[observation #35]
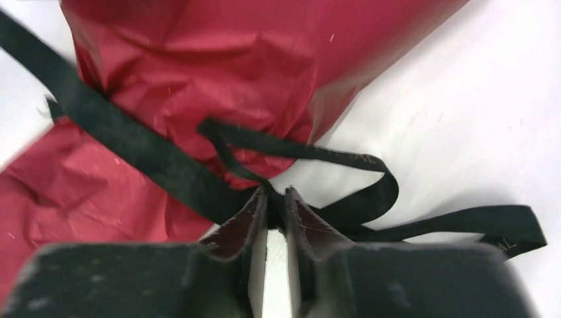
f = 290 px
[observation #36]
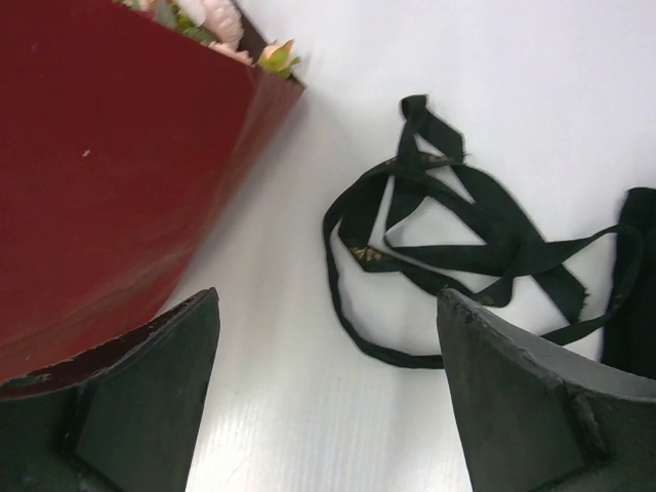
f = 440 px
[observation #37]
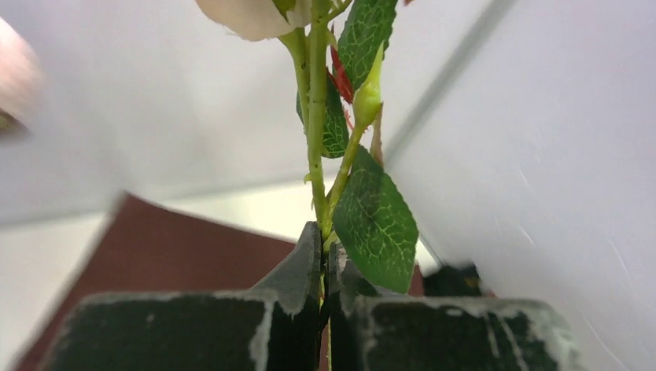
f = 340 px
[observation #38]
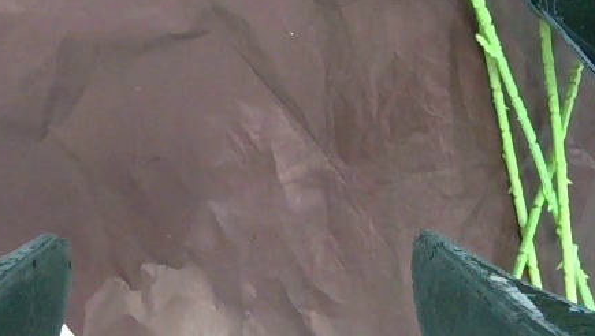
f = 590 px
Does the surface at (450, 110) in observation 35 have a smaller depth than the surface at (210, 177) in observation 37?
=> Yes
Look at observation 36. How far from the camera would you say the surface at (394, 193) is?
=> 32.3 cm
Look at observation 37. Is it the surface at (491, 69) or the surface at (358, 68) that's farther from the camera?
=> The surface at (491, 69)
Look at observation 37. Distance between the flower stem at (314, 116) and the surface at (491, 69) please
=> 72.1 cm
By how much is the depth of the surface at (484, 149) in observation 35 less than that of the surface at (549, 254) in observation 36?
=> 7.2 cm
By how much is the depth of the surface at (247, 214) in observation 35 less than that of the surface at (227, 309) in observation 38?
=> 13.6 cm
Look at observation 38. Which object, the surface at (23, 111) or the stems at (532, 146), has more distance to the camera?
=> The stems at (532, 146)
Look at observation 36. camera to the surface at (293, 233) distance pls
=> 33.2 cm
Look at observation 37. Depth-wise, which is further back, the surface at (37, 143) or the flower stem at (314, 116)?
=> The surface at (37, 143)
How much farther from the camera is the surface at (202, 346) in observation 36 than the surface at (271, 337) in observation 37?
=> 9.4 cm
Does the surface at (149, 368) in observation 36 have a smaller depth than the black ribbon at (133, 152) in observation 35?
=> Yes
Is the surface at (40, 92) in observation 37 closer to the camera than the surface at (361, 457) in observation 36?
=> No
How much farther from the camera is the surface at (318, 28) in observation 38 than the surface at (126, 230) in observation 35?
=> 10.0 cm
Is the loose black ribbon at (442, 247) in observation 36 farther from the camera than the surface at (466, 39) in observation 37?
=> No
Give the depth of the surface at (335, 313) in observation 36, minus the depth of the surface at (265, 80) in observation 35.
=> 13.2 cm
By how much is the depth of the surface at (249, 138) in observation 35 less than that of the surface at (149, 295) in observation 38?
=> 3.2 cm
